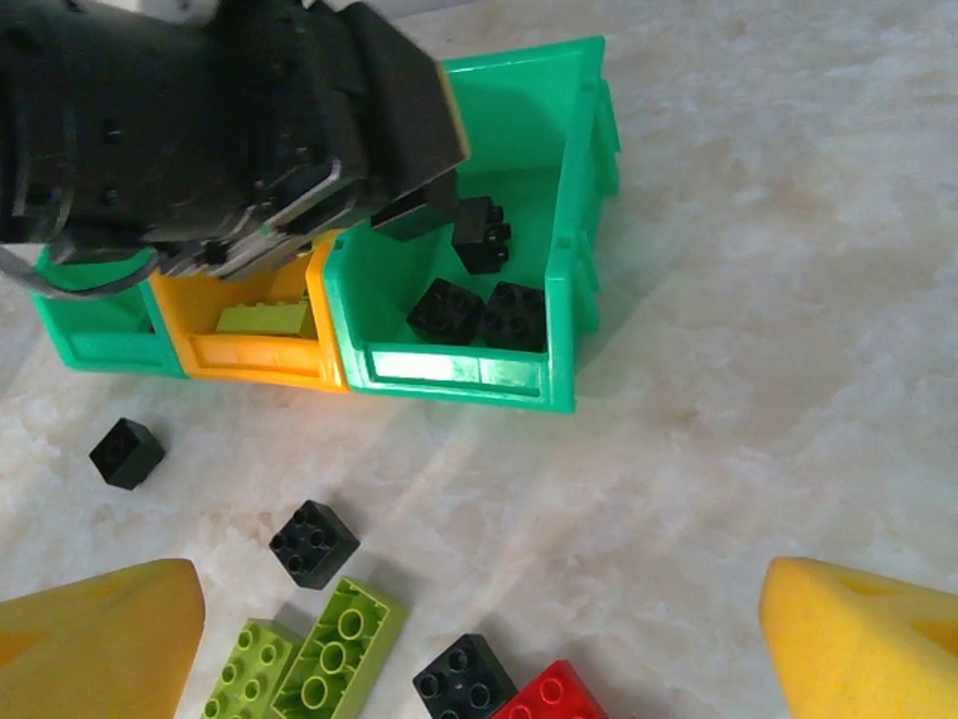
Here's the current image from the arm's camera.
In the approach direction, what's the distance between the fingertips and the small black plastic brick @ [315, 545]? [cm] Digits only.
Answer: 15.4
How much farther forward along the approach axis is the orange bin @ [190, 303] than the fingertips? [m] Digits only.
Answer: 0.262
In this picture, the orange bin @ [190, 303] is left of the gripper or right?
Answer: left
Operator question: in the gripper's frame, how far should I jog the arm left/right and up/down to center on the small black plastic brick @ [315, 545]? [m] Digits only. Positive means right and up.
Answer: (-0.081, -0.134)
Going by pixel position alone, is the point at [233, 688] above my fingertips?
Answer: no
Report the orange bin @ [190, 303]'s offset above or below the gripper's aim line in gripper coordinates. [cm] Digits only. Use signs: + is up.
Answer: -4.6
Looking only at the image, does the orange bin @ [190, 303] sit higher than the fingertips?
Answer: yes
